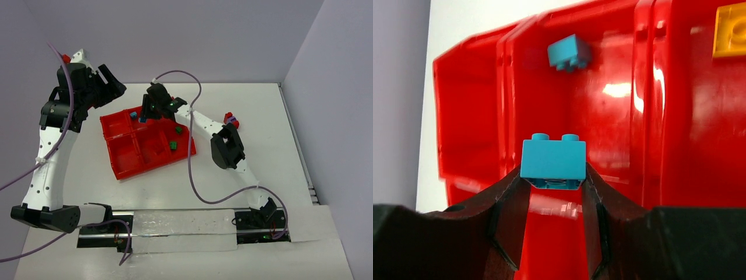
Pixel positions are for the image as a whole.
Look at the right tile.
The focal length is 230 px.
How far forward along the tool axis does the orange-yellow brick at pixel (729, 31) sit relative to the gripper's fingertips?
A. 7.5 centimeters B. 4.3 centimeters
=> A
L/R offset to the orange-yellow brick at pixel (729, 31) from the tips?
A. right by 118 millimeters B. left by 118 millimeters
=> A
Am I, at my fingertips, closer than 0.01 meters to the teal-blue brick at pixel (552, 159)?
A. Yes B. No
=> B
